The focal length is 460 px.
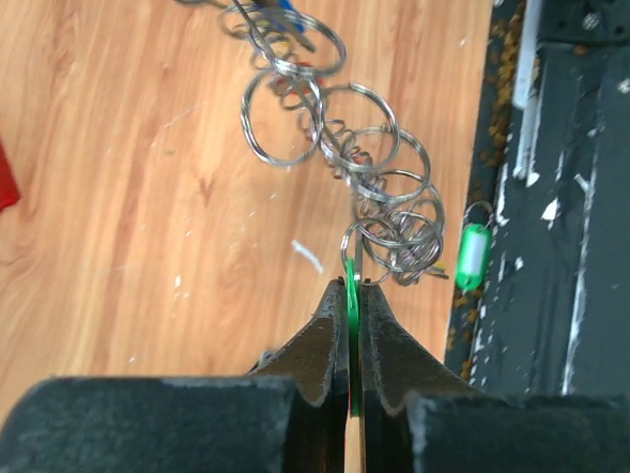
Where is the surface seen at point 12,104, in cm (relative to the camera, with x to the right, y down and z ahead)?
(-26.6, -11.7, 43.3)

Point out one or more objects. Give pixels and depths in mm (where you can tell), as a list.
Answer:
- keyring (375,183)
- thin green plastic tag (352,308): 117 mm

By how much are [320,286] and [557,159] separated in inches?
7.73

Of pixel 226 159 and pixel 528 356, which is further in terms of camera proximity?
pixel 226 159

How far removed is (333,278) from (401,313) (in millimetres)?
56

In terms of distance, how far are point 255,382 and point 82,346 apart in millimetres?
401

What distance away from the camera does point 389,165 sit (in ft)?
1.14

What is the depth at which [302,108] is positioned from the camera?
1.199 feet

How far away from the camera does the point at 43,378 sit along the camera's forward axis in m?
0.39

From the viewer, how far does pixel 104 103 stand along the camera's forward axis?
0.41 metres

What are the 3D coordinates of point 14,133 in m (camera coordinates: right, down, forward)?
(-0.261, -0.090, 0.429)

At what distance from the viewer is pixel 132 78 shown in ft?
1.34

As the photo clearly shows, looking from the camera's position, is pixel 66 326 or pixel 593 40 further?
pixel 66 326

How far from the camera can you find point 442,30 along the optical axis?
351 millimetres

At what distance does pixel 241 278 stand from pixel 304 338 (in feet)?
0.89

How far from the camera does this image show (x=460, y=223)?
13.03 inches

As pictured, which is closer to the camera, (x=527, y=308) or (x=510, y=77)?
(x=527, y=308)

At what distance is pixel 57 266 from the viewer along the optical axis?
0.40m
